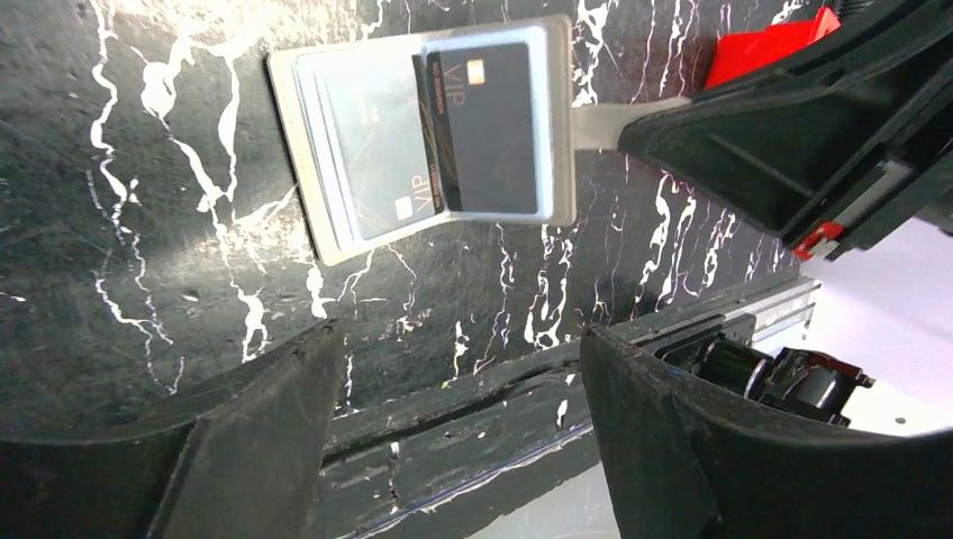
* **the gold chip near x=478, y=73 separation from fingertips:** 14.1 cm.
